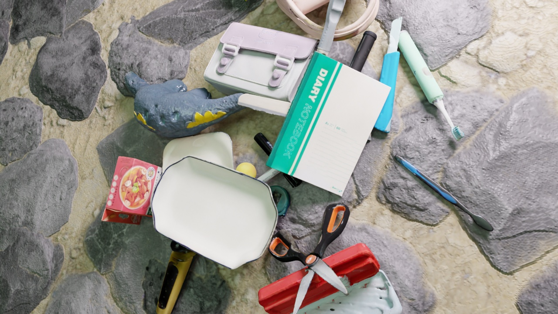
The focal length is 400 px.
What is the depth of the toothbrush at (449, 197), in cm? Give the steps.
Edge pixels: (394, 156), (492, 230)
Actual size across the line of sight ≈ 20.1 cm
Size in the image = √((492 − 394)² + (230 − 156)²) = 123 px
Depth = focal length × actual size ÷ size in the image = 400 × 20.1 ÷ 123 = 65.4 cm
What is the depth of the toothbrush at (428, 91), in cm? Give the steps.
Edge pixels: (400, 33), (459, 140)
Actual size across the line of sight ≈ 21.1 cm
Size in the image = √((459 − 400)² + (140 − 33)²) = 122 px
Depth = focal length × actual size ÷ size in the image = 400 × 21.1 ÷ 122 = 69.2 cm
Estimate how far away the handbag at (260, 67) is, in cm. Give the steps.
Edge pixels: (213, 53), (303, 74)
Actual size across the line of sight ≈ 18.0 cm
Size in the image = √((303 − 213)² + (74 − 53)²) = 92 px
Depth = focal length × actual size ÷ size in the image = 400 × 18.0 ÷ 92 = 78.3 cm
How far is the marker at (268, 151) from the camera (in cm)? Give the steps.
Edge pixels: (256, 134), (298, 185)
Actual size across the line of sight ≈ 12.7 cm
Size in the image = √((298 − 256)² + (185 − 134)²) = 66 px
Depth = focal length × actual size ÷ size in the image = 400 × 12.7 ÷ 66 = 77.0 cm
